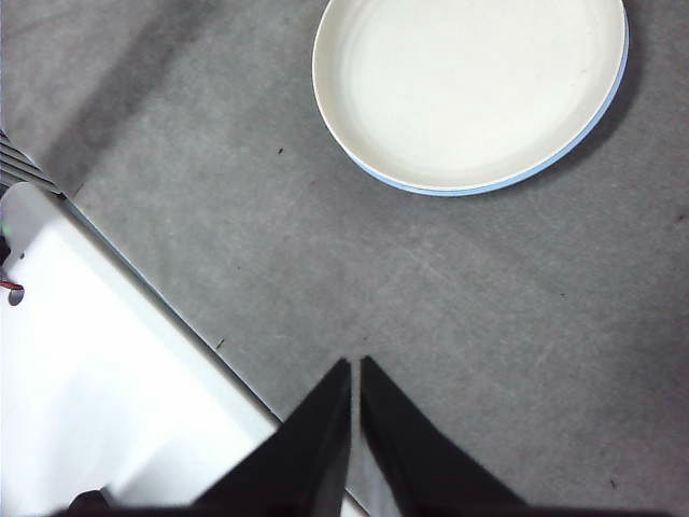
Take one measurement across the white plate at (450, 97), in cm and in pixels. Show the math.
Actual size ≈ 19.3 cm
Edge pixels: (317, 98), (612, 98)
Size in pixels = 612 - 317 = 295 px
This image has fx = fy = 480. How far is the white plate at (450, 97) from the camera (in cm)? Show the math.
Depth = focal length * actual size / size in pixels = 480 * 19.3 / 295 = 31.4 cm
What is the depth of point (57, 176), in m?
0.465
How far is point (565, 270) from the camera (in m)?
0.294
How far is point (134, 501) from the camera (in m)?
0.350
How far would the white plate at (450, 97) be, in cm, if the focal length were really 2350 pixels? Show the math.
Depth = focal length * actual size / size in pixels = 2350 * 19.3 / 295 = 153.7 cm
